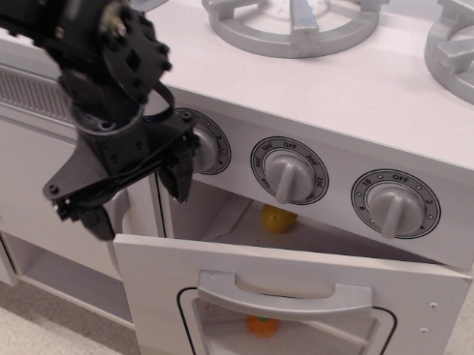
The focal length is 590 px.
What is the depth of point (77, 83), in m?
0.29
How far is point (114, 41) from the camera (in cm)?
25.6
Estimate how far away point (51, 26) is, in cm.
22.5
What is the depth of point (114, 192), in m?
0.37
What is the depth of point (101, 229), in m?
0.38
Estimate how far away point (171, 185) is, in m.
0.41
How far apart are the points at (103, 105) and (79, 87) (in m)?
0.01
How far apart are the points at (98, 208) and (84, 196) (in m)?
0.01
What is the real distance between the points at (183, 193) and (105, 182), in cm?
6.1
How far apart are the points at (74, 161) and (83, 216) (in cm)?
3.3
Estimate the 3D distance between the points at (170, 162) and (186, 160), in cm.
1.1
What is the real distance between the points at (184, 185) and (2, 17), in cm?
20.0
